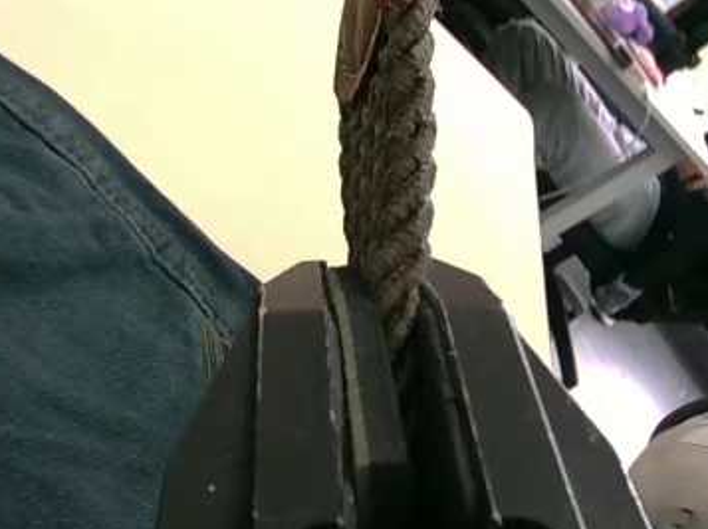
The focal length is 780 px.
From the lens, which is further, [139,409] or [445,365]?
[139,409]

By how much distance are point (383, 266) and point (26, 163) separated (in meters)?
0.201

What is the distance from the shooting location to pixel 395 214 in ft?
0.262

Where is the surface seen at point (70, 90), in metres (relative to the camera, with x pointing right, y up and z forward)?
(-0.109, 0.067, 0.296)

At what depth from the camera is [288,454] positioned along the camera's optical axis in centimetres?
6.1

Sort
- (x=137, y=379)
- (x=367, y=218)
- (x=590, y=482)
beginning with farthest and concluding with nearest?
1. (x=137, y=379)
2. (x=367, y=218)
3. (x=590, y=482)

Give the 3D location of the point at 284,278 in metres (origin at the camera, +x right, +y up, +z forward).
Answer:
(-0.007, -0.001, 0.083)

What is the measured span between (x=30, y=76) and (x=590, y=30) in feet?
4.009

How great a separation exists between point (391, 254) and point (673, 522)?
12.1 centimetres

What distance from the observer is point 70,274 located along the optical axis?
0.241 metres

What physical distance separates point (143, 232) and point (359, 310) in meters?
0.206

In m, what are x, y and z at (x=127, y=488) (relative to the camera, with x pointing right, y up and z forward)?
(-0.064, -0.063, 0.219)

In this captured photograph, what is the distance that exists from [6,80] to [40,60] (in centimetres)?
3.7

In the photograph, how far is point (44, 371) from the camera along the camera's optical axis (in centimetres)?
21.9

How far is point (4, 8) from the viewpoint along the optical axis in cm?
29.3

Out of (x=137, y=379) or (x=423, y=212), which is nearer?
(x=423, y=212)

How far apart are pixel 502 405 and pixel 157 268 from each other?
0.219m

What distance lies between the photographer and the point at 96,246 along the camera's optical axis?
25.3cm

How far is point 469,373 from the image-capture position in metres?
0.067

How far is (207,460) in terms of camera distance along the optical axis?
0.206 ft

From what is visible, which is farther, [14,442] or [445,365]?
[14,442]

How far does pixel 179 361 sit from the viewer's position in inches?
10.13

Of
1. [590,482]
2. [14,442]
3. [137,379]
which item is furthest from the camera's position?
[137,379]
